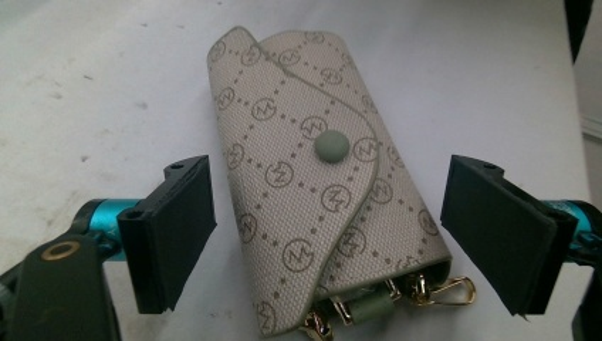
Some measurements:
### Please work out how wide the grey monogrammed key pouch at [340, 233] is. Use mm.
Probably around 56 millimetres.

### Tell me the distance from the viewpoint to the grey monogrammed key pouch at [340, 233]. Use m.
About 0.081 metres.

